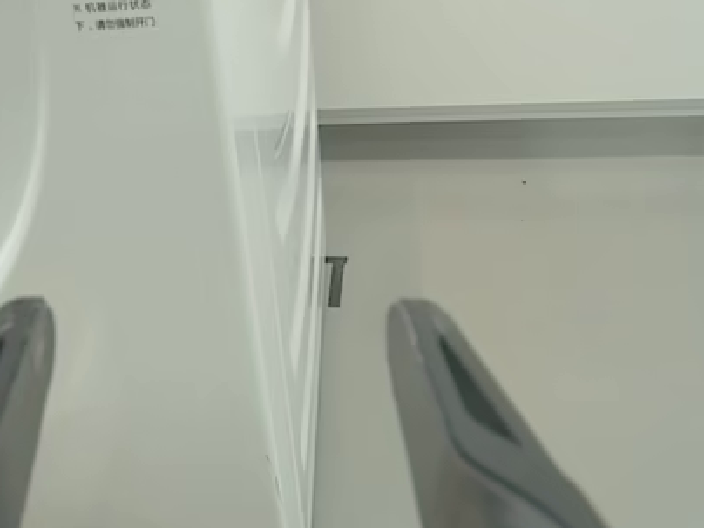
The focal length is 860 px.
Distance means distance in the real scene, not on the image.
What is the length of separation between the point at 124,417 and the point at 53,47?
180 millimetres

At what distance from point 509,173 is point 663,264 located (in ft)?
0.707

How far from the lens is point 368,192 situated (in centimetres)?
99.0

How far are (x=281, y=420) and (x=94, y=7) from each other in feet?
0.753

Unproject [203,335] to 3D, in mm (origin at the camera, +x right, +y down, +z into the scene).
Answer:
(-64, 30, 361)

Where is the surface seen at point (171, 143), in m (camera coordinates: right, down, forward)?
(-0.066, -0.045, 0.310)

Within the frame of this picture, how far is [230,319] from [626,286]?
552 mm

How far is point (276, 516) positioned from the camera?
432mm

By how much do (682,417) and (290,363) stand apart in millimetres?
365

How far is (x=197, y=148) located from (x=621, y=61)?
0.705 meters

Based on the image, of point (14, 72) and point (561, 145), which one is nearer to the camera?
point (14, 72)

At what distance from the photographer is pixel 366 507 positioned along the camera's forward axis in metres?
0.621

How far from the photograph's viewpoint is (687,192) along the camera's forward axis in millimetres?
951

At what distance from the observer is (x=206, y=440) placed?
39.9 cm

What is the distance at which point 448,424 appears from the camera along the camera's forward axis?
0.313ft

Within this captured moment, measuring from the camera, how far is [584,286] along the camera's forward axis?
0.829 meters

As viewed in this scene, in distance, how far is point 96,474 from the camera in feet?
1.361

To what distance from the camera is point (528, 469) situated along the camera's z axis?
0.089m

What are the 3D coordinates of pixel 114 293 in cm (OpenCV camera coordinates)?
(-10.0, 1.2, 34.8)
